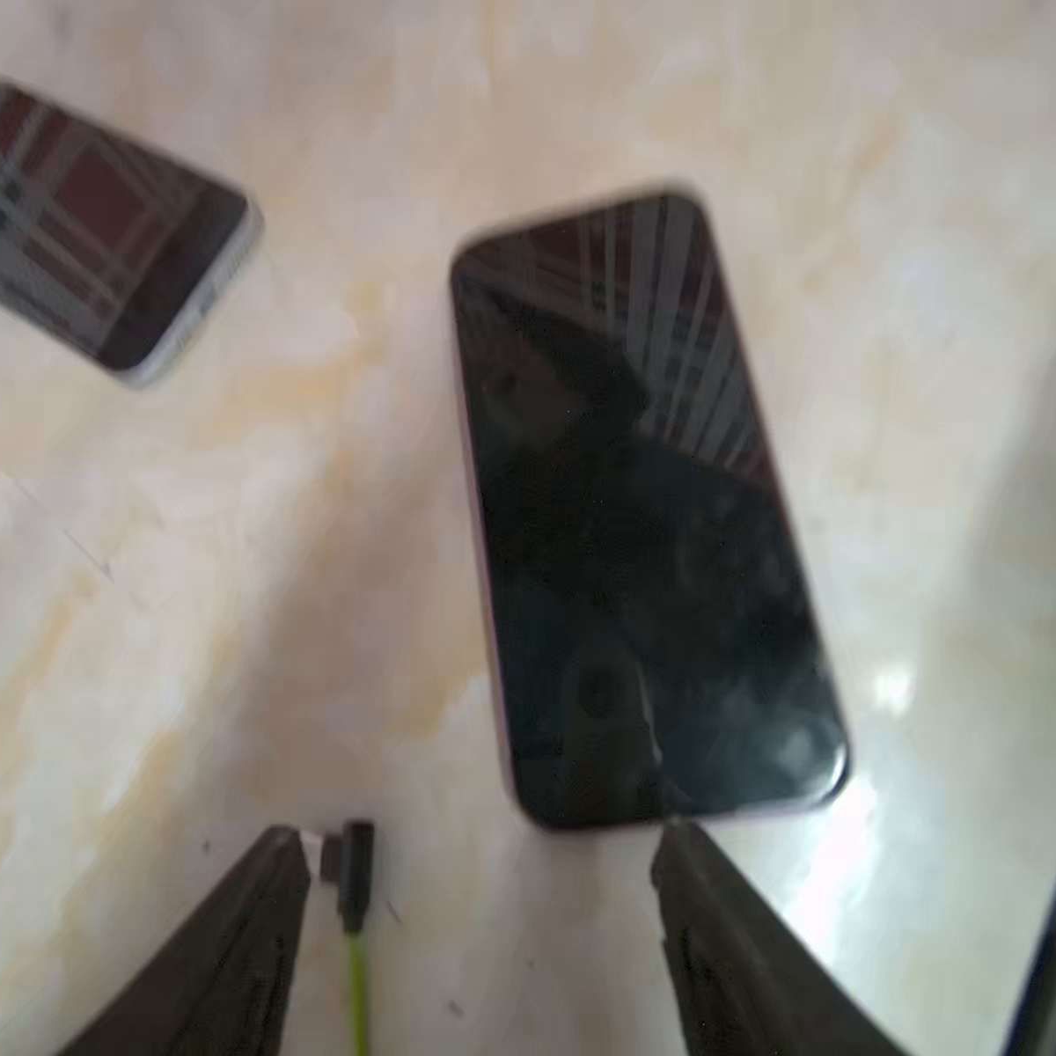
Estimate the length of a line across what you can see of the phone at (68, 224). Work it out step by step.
True size ~ 7.1 cm
Edge pixels: (15, 312), (123, 137)
Size in pixels = sqrt((123 - 15)**2 + (312 - 137)**2) = 206 px
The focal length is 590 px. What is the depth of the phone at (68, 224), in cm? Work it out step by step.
Depth = focal length * true size / size in pixels = 590 * 7.1 / 206 = 20.3 cm
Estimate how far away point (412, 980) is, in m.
0.130
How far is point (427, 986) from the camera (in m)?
0.130
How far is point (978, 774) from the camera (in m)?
0.122
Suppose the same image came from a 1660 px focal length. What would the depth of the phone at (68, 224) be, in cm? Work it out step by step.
Depth = focal length * true size / size in pixels = 1660 * 7.1 / 206 = 57.2 cm
